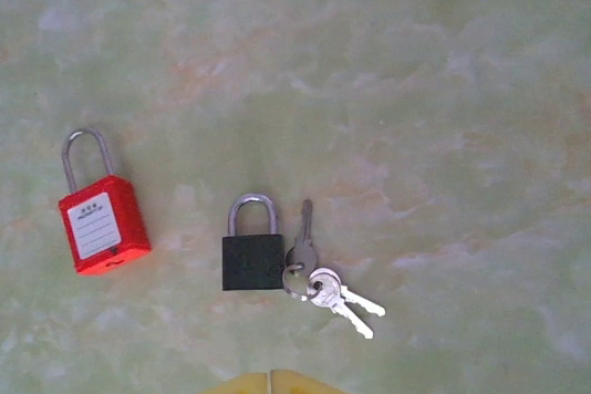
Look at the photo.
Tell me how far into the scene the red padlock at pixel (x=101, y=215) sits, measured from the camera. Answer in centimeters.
Approximately 23.6 cm.
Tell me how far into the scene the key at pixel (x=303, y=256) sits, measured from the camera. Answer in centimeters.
Approximately 22.0 cm.
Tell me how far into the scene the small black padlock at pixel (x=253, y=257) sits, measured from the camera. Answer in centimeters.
Approximately 21.7 cm.
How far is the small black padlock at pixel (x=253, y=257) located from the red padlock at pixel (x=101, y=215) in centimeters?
Approximately 8.9 cm.
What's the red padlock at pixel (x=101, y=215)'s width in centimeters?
Approximately 4.3 cm.
